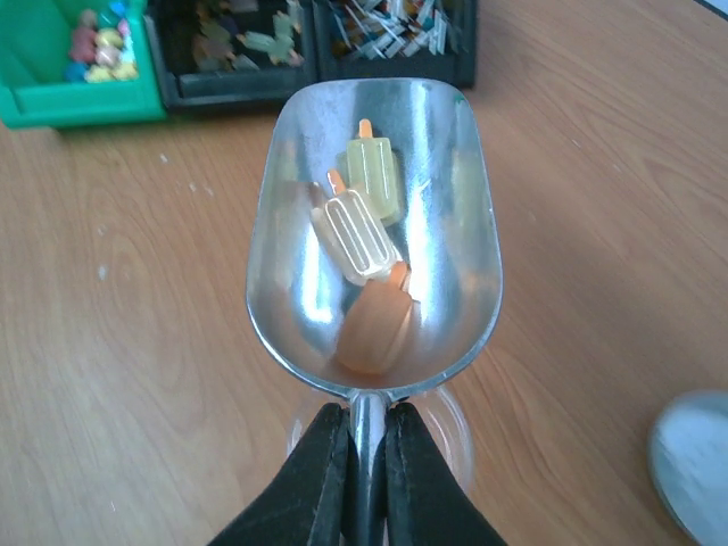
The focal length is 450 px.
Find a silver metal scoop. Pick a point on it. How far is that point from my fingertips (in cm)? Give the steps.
Where the fingertips would meet: pixel (369, 430), depth ~ 9.5 cm
Silver metal scoop: pixel (299, 295), depth ~ 10.7 cm
Forward = object depth - fingertip depth = 10.7 - 9.5 = 1.2 cm
Right of the fingertips ~ -1.7 cm
Down from the fingertips ~ -2.8 cm
Straight-line distance = sqrt(forward**2 + right**2 + down**2) = sqrt(1.2**2 + (-1.7)**2 + (-2.8)**2) = 3.5 cm
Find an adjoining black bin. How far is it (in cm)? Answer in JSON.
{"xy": [188, 90], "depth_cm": 33.1}
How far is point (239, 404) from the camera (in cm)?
26.4
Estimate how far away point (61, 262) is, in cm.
31.1
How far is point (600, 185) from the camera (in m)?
0.333
